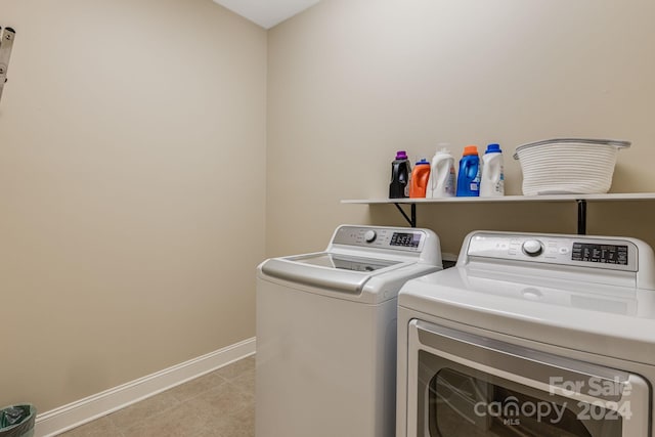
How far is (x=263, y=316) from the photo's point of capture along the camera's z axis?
1395 millimetres

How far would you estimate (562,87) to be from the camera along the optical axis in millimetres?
1381

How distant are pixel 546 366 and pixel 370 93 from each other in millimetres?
1745

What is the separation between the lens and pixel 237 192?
8.31 ft

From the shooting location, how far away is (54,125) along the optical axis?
165cm

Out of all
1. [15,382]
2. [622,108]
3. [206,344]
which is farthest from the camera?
[206,344]

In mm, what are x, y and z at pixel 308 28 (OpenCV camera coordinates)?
(-142, -1427, 2385)

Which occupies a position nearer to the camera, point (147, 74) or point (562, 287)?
point (562, 287)

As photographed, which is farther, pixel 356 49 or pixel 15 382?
pixel 356 49

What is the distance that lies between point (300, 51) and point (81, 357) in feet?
8.06

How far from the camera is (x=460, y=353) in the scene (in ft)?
2.83

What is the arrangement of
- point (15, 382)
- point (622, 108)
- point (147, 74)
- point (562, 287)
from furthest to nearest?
1. point (147, 74)
2. point (15, 382)
3. point (622, 108)
4. point (562, 287)

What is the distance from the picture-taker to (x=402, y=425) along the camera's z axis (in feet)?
3.25

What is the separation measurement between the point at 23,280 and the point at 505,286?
2.16m

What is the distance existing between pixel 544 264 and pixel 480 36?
117 centimetres

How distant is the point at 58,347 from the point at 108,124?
1251 mm

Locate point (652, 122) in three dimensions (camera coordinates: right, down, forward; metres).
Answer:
(1.23, -0.36, 1.20)

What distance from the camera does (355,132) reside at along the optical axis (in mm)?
2111

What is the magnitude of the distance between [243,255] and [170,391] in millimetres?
1032

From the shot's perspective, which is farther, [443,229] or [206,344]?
[206,344]

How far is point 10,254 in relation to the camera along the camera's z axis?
1544 millimetres

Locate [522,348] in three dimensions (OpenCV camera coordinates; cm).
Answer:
(47, 32, 77)

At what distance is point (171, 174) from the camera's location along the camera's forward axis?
2133 millimetres
